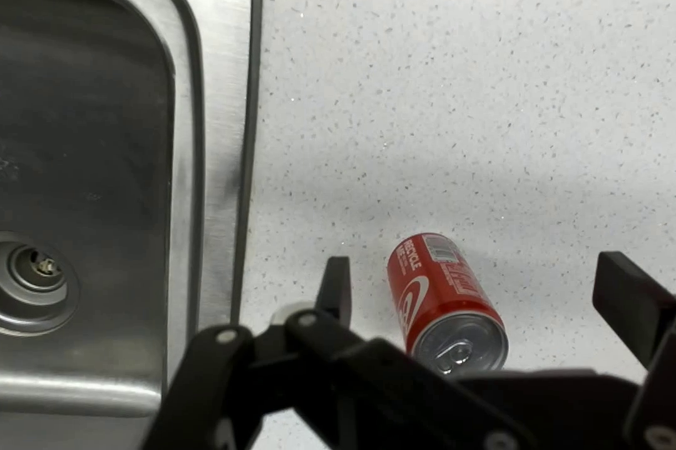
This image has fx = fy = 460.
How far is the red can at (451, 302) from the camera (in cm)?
26.4
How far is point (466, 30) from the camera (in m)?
0.284
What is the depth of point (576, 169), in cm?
33.1
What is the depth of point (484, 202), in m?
0.331
